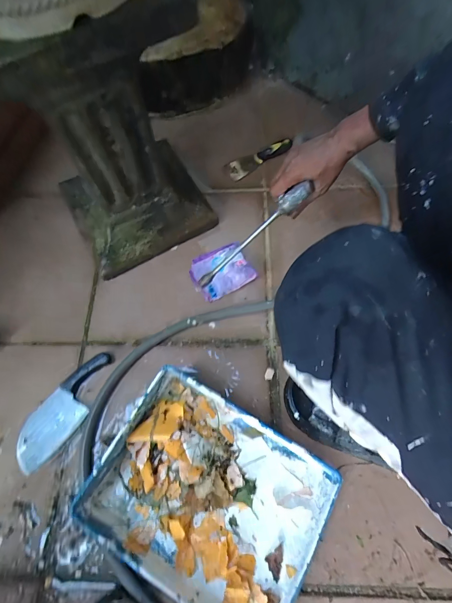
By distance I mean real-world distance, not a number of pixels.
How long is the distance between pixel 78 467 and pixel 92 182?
0.54 metres

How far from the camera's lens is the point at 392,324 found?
0.23m

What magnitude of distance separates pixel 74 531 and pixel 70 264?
1.790 feet

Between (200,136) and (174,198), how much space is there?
1.164 ft

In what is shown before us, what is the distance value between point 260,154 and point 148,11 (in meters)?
0.48

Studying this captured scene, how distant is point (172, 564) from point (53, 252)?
68.0 cm

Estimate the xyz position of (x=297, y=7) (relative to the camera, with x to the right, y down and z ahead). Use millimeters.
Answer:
(180, -741, 793)

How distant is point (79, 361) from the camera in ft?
2.21

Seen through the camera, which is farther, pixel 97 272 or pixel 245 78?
pixel 245 78

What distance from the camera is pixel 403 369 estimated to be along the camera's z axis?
241mm

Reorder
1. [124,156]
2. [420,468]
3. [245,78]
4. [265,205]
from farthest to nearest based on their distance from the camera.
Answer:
[245,78] > [265,205] > [124,156] > [420,468]

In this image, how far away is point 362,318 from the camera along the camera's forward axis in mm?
235

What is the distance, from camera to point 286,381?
1.990 ft

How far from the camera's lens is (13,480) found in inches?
22.89

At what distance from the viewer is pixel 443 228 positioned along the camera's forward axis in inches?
14.17

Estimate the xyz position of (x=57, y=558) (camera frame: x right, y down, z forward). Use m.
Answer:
(-0.286, 0.435, 0.534)

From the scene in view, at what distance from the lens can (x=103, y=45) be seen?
0.39 metres

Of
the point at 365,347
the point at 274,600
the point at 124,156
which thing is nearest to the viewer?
the point at 365,347

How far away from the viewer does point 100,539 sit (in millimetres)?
481

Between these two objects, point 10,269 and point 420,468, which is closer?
point 420,468

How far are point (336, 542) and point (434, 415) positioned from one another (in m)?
0.42

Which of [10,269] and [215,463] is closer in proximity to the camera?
[215,463]

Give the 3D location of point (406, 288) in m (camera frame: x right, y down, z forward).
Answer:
(0.135, -0.010, 0.236)
